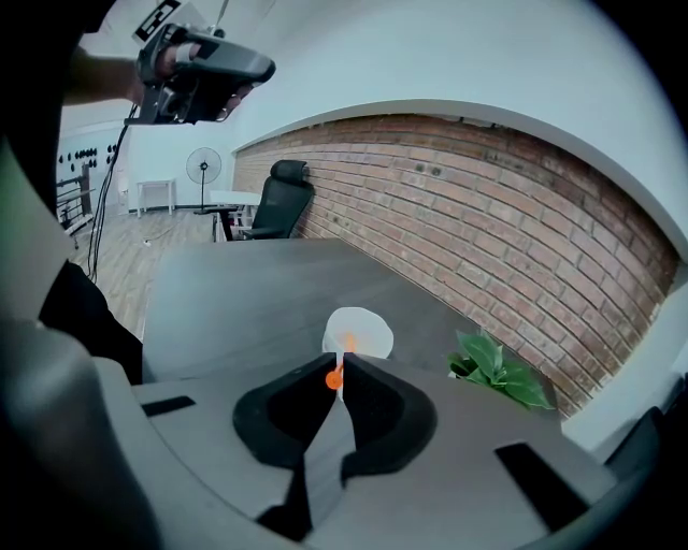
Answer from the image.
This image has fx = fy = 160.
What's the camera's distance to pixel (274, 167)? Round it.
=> around 1.04 m
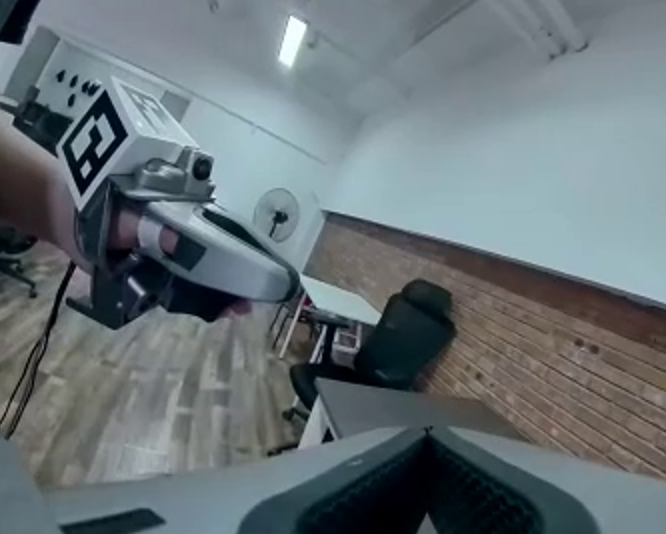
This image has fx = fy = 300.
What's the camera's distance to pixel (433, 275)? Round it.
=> around 1.83 m
